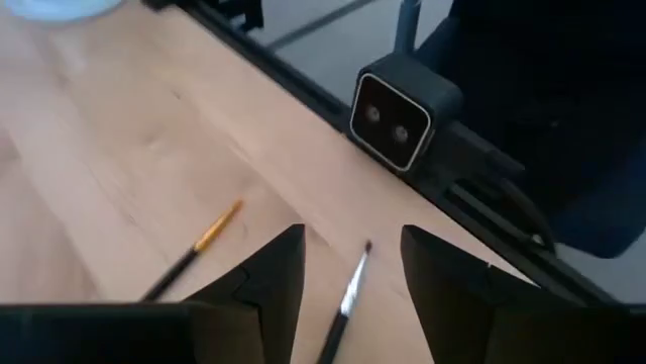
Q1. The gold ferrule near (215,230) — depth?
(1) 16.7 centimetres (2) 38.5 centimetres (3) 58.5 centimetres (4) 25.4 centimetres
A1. (1)

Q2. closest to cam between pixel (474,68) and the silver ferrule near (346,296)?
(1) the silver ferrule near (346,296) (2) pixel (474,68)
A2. (1)

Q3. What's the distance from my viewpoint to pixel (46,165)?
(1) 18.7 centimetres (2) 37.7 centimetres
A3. (1)

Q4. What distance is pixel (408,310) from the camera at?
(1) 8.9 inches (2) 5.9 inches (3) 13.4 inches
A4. (2)

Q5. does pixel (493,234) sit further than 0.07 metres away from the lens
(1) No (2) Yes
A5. (2)

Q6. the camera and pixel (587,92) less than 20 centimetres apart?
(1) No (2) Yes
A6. (1)

